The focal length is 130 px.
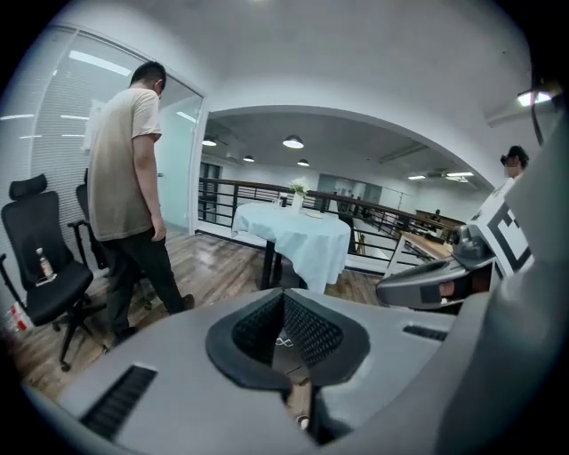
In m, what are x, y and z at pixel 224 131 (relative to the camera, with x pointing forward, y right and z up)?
(4.216, -2.225, 3.514)

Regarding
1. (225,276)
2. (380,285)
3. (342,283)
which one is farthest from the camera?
(342,283)

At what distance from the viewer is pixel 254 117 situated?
3.767 meters

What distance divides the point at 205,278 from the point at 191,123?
2292 mm

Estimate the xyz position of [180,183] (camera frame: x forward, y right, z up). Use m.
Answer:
(1.867, -1.729, 0.701)

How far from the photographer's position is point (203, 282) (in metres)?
1.170

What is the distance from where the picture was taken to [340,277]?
5.293ft

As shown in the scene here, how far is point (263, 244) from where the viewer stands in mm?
2088

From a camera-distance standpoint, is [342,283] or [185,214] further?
[185,214]

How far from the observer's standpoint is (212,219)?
2.970 meters

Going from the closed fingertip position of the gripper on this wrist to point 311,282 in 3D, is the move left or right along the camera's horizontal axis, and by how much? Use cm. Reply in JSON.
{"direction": "right", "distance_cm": 18.5}

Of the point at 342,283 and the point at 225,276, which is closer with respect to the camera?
the point at 225,276

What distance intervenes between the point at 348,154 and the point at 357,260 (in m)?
5.599

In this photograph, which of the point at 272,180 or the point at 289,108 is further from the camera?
the point at 272,180

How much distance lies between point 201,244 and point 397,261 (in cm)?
315.9

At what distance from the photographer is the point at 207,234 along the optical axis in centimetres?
222.8

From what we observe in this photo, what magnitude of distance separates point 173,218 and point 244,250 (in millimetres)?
1510

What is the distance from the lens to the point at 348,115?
1492 mm

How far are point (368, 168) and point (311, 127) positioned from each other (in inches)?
135.15

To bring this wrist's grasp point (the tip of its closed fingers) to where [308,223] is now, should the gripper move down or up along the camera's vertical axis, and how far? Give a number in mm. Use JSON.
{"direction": "up", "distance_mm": 68}

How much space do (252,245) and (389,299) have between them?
2081mm

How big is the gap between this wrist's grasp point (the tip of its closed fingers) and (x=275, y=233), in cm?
63.1

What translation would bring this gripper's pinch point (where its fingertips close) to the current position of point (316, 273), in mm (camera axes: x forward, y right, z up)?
(739, 204, -263)

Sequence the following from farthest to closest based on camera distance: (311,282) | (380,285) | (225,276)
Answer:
(225,276) > (311,282) > (380,285)

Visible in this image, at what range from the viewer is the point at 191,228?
6.816 feet

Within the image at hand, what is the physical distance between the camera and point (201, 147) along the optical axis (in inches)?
72.31

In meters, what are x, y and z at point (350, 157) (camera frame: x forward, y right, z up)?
(5.538, 3.120, 3.175)
